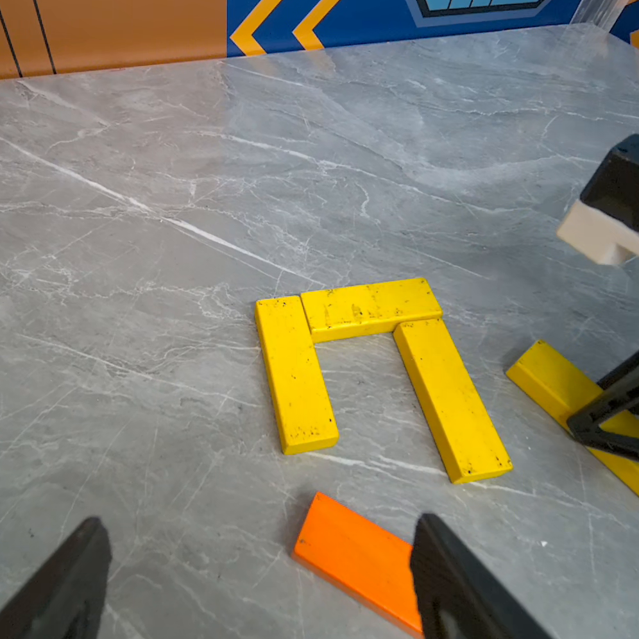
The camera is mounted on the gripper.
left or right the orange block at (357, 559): Right
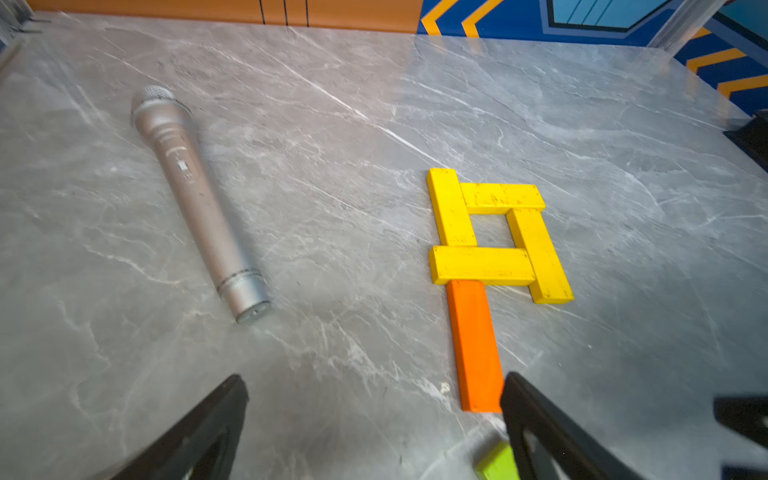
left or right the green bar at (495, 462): Right
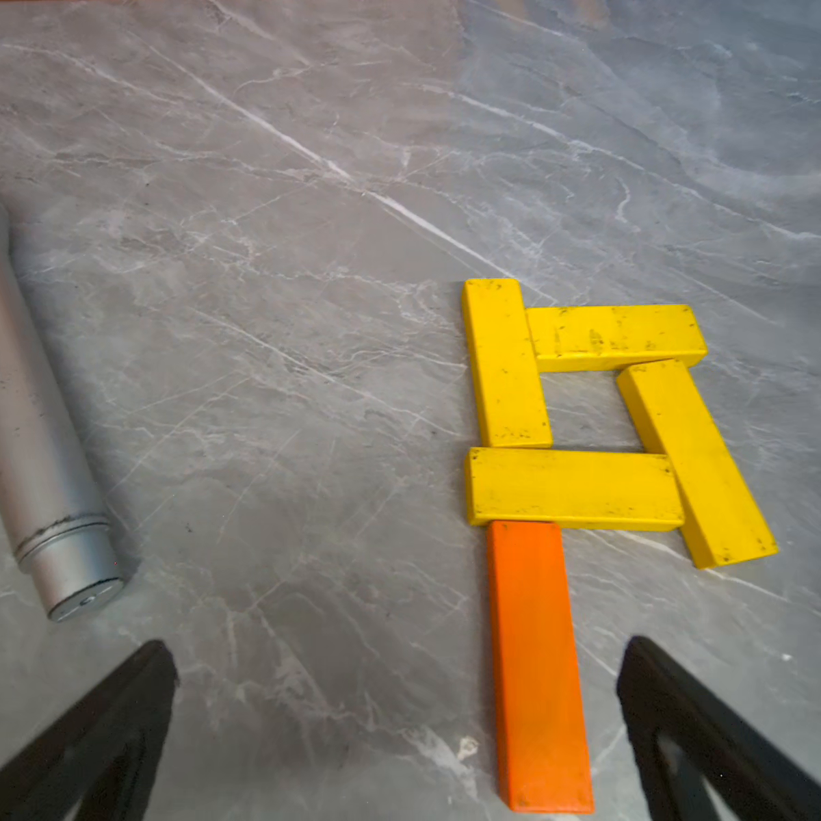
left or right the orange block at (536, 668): Right
